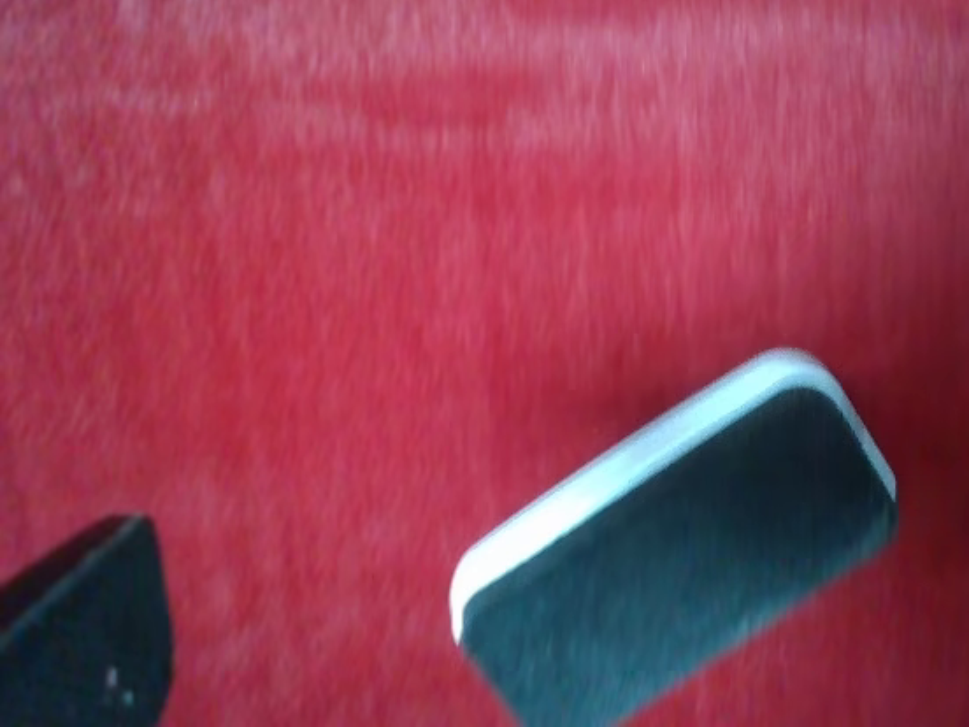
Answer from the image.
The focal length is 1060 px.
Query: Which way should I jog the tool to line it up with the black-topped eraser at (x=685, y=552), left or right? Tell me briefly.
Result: Relative to the end effector, the black-topped eraser at (x=685, y=552) falls on the right.
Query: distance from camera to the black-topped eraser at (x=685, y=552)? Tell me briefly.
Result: The distance between the lens and the black-topped eraser at (x=685, y=552) is 29.4 cm.
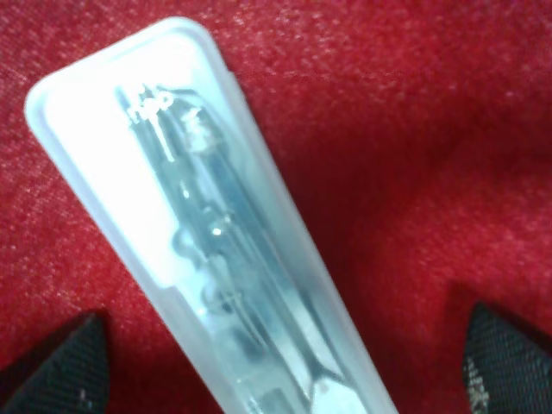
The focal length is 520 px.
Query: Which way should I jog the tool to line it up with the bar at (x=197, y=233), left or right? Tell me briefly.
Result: Relative to the end effector, the bar at (x=197, y=233) falls on the left.
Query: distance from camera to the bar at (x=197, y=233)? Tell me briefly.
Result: The distance between the lens and the bar at (x=197, y=233) is 10.7 cm.
